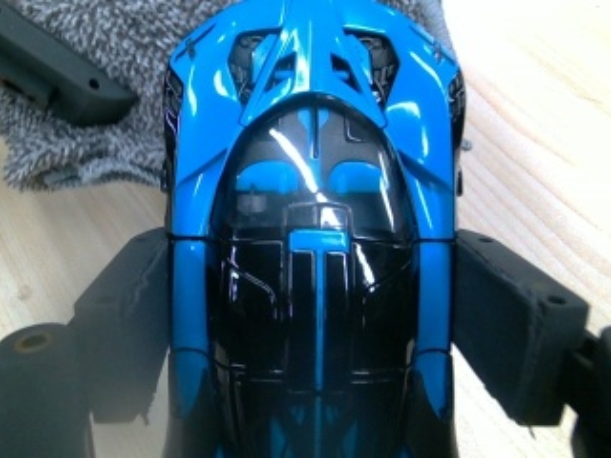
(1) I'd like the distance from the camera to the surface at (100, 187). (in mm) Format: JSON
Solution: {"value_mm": 180}
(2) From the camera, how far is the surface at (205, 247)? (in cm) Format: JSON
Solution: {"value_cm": 7.8}
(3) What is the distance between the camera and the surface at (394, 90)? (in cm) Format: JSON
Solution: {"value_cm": 8.3}
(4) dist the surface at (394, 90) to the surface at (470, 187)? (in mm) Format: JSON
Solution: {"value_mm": 116}
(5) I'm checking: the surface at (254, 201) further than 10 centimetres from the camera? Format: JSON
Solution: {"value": false}
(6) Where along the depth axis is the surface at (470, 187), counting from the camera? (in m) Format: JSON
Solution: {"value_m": 0.186}
